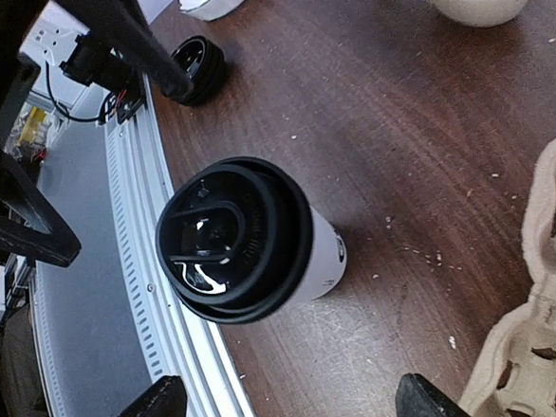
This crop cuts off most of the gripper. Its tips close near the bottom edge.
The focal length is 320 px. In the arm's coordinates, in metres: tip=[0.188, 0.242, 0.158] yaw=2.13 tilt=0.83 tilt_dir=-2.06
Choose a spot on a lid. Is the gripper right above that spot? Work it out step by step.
Lid: at (233, 234)
Where the gripper would land: (389, 346)
Offset right in the image ≈ -0.045 m
Offset up in the image ≈ 0.066 m
Image right, in the arm's axes = (cos(yaw), sin(yaw)) = (cos(2.13), sin(2.13)) = (-0.531, 0.848)
Image up, in the arm's axes = (-sin(yaw), cos(yaw)) = (-0.848, -0.531)
Move = offset right × image right + offset up × image up = -0.045 × (-0.531, 0.848) + 0.066 × (-0.848, -0.531) = (-0.032, -0.073) m
New position = tip + move = (0.188, 0.242) + (-0.032, -0.073) = (0.156, 0.169) m
Length of the move = √((-0.032)² + (-0.073)²) = 0.080 m
Lined up (within 0.02 m)? 0.080 ≥ 0.02, so no
